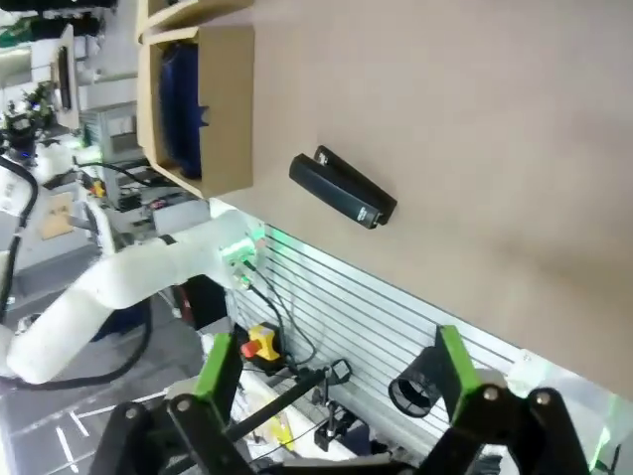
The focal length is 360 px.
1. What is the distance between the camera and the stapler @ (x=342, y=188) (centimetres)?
36.3 cm
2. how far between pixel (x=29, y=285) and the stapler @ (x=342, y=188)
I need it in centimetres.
529.3 cm
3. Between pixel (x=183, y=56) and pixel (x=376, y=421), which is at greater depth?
pixel (x=376, y=421)
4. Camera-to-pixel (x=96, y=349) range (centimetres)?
293.0 cm
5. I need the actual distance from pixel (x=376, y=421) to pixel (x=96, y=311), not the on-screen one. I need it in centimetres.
65.6 cm
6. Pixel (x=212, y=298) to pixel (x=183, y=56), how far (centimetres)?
194.5 cm
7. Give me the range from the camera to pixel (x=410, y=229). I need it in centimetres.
36.3 cm
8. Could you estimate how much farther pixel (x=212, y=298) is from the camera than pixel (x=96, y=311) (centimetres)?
159.0 cm
